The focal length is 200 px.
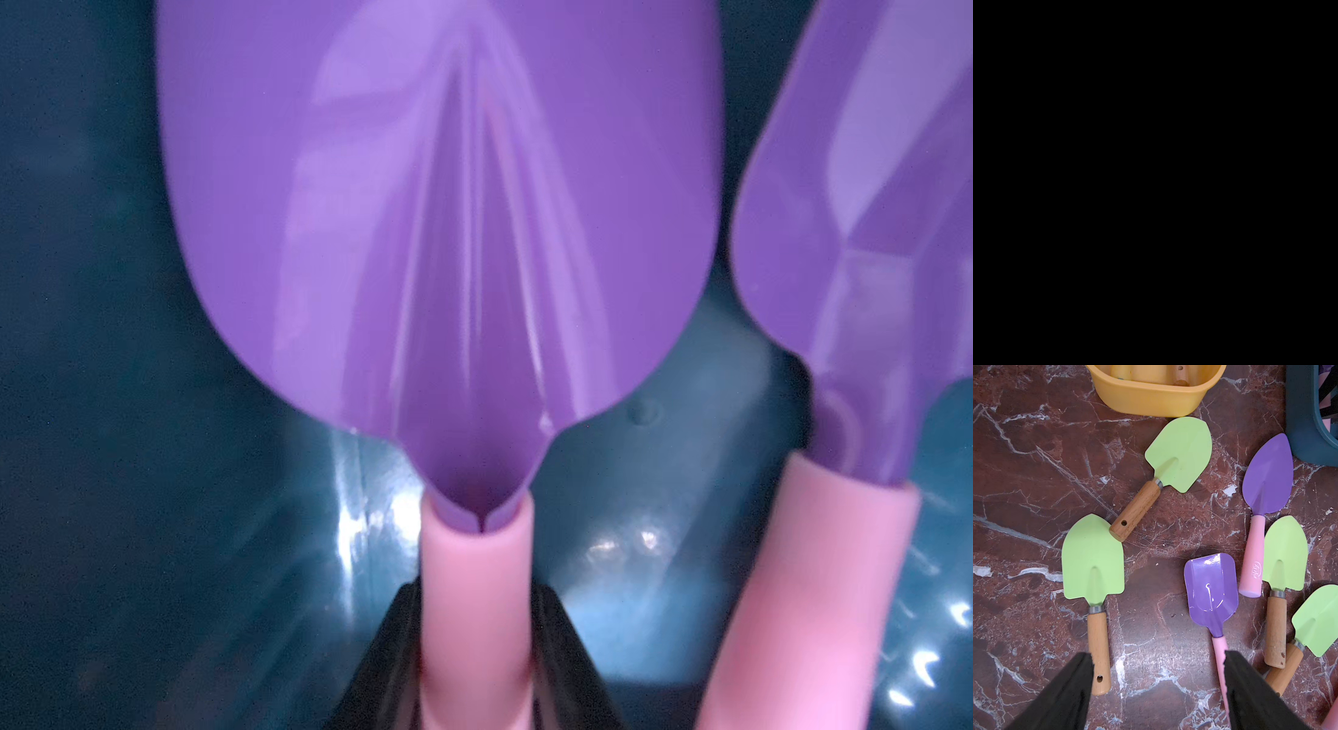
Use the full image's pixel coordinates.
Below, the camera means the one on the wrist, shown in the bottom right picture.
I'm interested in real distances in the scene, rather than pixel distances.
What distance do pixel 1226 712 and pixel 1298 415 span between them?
38.1 cm

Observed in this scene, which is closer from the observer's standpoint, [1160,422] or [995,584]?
[995,584]

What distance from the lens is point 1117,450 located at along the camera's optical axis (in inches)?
10.67

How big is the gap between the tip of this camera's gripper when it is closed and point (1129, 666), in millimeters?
193

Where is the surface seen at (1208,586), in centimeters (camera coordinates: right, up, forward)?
(6.8, -4.6, 26.2)

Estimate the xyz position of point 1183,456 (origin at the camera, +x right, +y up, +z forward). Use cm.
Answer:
(3.9, 11.6, 27.9)

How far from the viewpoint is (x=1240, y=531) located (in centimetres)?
28.8

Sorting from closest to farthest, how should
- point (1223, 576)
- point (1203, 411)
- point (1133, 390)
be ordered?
point (1133, 390)
point (1223, 576)
point (1203, 411)

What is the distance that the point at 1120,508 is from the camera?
269 mm

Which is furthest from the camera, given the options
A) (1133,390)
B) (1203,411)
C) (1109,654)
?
(1203,411)

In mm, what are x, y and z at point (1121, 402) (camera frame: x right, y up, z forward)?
(-41, 163, 245)

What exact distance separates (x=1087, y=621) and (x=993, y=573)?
12.7 centimetres

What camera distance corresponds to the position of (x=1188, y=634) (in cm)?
27.4

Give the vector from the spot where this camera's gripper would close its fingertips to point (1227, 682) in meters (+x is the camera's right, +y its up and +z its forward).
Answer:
(0.031, -0.006, -0.005)

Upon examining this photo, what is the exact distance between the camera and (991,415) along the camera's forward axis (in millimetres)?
253

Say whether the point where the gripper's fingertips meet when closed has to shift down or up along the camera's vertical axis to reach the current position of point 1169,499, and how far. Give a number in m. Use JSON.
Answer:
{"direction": "up", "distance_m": 0.111}

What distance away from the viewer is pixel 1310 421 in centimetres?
24.9

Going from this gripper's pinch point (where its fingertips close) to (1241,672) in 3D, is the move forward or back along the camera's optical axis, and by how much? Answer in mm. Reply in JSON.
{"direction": "back", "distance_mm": 18}

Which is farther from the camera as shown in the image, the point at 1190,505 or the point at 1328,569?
the point at 1328,569

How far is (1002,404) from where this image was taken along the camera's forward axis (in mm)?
255

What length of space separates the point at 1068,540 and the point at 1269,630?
0.905 feet

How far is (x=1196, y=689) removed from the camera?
0.27m

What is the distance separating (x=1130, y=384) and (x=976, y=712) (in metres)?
0.38

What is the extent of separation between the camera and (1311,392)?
0.807ft

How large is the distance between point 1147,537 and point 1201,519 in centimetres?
7.9

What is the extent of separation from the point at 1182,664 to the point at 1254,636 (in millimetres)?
107

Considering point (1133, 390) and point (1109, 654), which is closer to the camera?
point (1133, 390)
